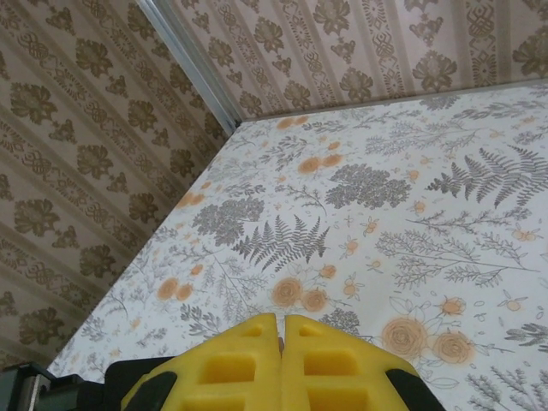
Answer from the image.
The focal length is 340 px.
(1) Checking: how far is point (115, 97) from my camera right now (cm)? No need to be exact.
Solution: 66 cm
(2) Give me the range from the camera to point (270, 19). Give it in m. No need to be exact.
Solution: 0.62 m
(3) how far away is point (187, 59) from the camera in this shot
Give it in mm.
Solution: 760 mm
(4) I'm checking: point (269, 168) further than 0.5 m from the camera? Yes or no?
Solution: yes
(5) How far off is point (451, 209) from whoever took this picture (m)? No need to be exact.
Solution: 0.38 m
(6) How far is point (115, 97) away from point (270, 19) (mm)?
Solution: 341 mm
